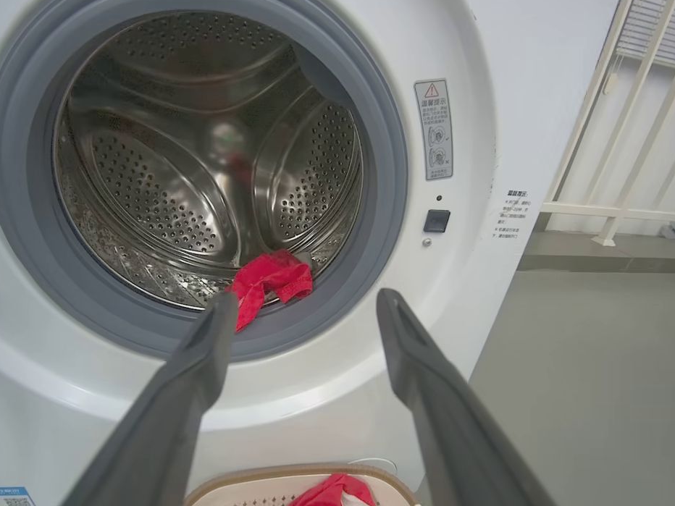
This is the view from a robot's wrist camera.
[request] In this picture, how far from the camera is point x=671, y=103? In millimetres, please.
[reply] 1280 mm.
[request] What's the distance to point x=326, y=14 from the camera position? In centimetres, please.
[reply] 23.5 cm.
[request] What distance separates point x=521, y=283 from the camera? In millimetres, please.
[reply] 1221 mm.
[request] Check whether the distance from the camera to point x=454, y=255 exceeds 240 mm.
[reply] Yes.
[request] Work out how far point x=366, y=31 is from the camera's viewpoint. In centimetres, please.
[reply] 24.6 cm.
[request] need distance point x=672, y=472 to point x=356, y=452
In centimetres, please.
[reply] 62.8 cm.
